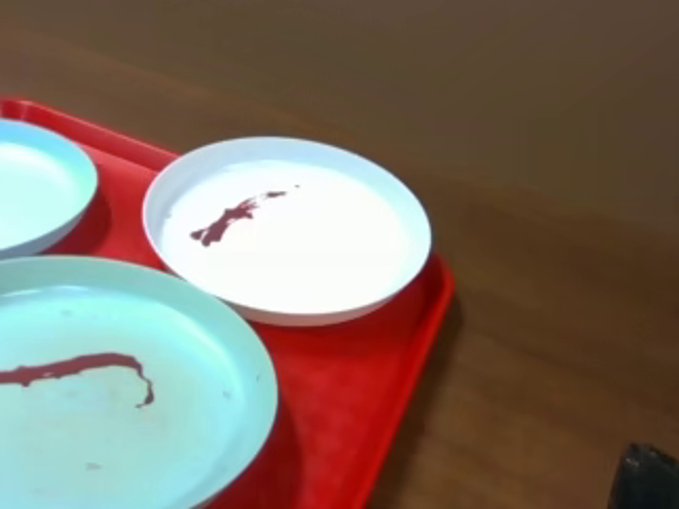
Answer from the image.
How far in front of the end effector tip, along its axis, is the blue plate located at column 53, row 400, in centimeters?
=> 17.4
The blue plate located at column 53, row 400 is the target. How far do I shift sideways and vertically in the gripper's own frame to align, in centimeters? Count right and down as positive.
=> (-10.5, 12.8)
